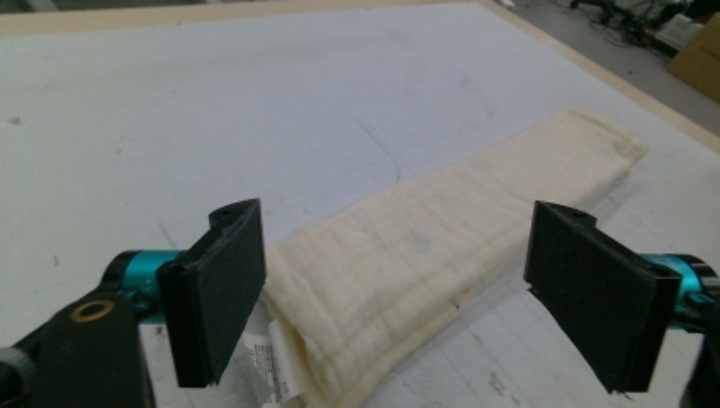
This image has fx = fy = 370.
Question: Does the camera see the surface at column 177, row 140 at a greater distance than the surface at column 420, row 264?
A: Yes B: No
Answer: A: Yes

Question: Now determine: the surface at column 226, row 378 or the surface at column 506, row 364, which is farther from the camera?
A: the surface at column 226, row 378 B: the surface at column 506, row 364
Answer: B: the surface at column 506, row 364

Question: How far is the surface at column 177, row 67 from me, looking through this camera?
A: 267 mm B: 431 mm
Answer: A: 267 mm

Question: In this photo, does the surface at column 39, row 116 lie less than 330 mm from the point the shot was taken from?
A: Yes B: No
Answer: A: Yes

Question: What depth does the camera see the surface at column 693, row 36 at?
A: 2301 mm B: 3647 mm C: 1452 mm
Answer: A: 2301 mm

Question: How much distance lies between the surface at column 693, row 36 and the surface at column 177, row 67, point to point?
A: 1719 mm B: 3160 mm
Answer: B: 3160 mm

